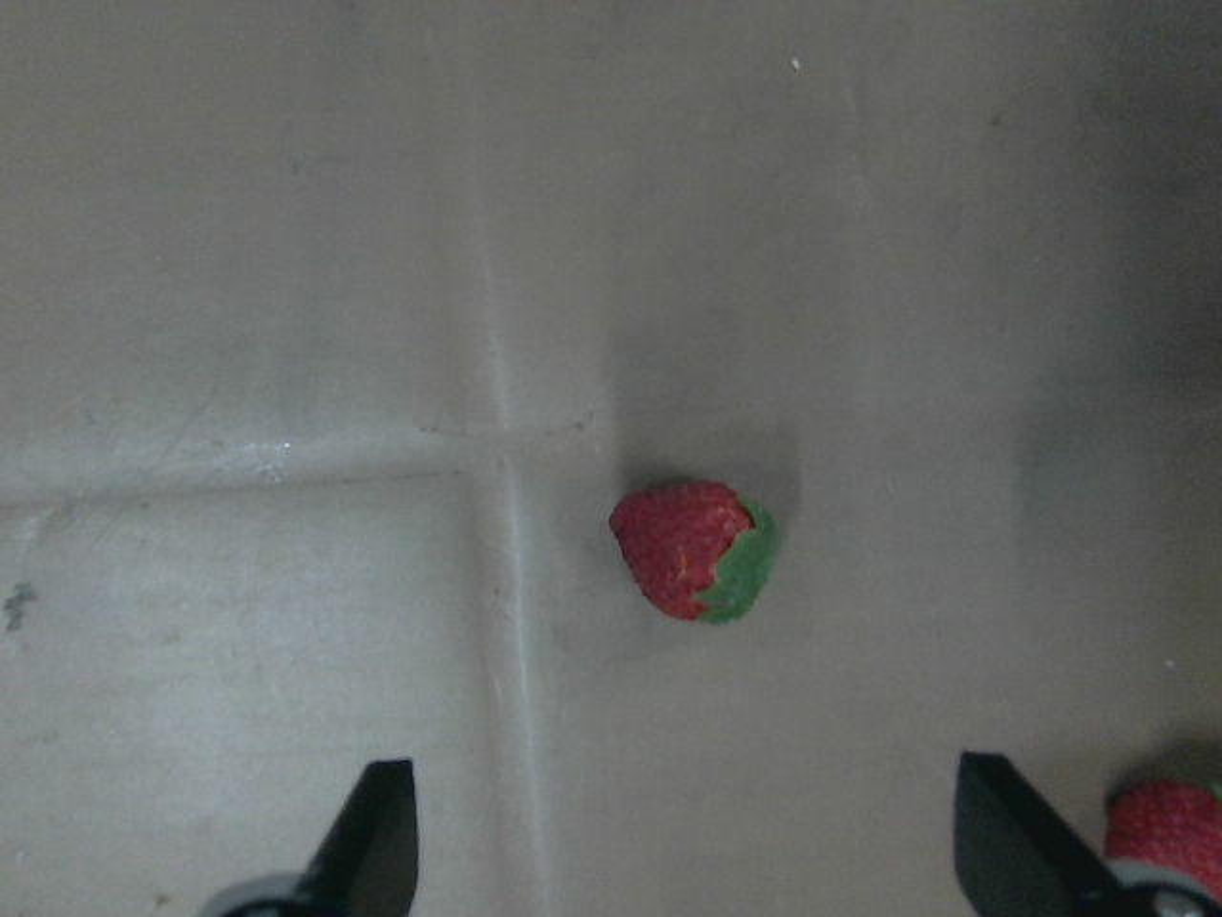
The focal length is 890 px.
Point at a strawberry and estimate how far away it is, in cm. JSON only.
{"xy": [697, 545], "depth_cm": 18.0}
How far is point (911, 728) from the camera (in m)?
0.197
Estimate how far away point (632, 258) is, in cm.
17.9
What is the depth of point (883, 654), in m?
0.194
